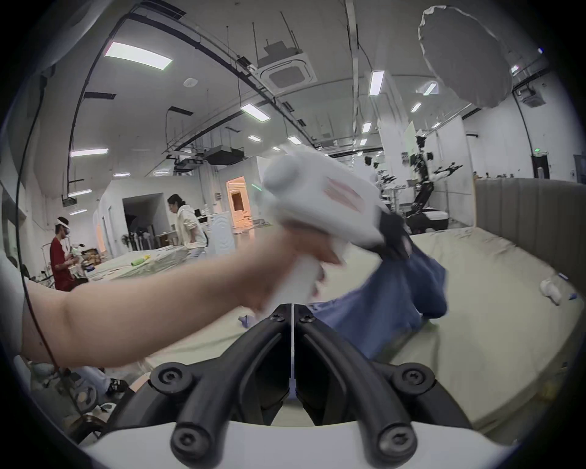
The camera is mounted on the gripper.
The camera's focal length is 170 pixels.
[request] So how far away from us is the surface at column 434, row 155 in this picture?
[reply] about 257.9 cm
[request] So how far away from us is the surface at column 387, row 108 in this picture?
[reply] about 455.2 cm
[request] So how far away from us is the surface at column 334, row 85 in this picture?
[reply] about 514.5 cm
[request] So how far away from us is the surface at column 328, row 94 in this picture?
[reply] about 572.9 cm
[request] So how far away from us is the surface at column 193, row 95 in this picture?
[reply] about 411.3 cm
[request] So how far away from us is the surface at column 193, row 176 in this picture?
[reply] about 716.9 cm
